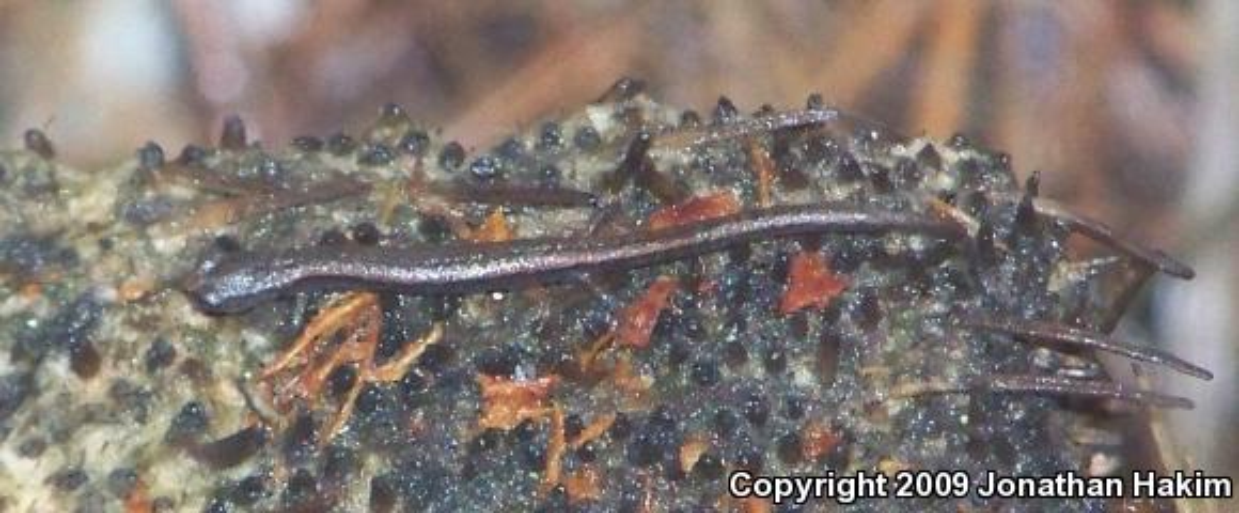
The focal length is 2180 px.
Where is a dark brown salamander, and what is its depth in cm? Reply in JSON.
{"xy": [520, 255], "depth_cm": 13.5}
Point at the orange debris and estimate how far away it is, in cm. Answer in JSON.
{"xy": [695, 210], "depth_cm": 14.2}
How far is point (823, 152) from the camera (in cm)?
14.6
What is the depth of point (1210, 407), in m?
0.186
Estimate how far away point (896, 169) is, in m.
0.147
